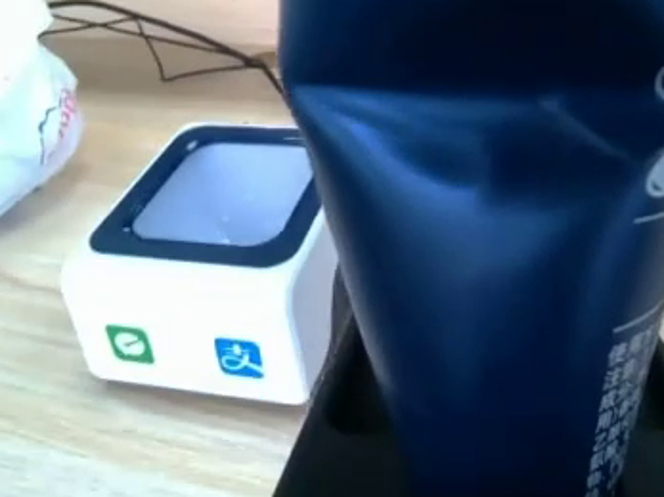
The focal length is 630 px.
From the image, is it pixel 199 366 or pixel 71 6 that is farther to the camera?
pixel 71 6

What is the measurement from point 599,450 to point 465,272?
26 mm

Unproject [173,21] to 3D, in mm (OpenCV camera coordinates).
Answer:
(-153, -226, 666)

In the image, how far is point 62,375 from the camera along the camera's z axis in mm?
290

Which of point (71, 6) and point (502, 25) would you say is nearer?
point (502, 25)

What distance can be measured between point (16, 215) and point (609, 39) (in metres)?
0.425

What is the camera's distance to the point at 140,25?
2.212 feet

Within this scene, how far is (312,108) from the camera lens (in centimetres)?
5.2

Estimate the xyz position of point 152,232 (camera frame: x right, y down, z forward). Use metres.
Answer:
(-0.067, -0.006, 0.257)

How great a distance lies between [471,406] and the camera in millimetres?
59

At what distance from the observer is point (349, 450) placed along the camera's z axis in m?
0.078

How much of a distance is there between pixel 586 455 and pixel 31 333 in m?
0.304

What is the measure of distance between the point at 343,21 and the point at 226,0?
62.0cm

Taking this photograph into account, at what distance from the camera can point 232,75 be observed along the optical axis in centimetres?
56.5

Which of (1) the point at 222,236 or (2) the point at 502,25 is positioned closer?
(2) the point at 502,25

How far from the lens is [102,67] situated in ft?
2.049

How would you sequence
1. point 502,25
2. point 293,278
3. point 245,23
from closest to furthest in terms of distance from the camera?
point 502,25 < point 293,278 < point 245,23

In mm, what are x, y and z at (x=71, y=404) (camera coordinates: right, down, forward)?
(-104, 64, 275)

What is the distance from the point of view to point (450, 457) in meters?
0.063

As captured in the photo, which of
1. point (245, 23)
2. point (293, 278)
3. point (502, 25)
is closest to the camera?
point (502, 25)

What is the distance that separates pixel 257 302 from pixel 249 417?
5.9 centimetres

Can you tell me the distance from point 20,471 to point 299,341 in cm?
11.7

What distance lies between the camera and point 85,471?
0.247 meters
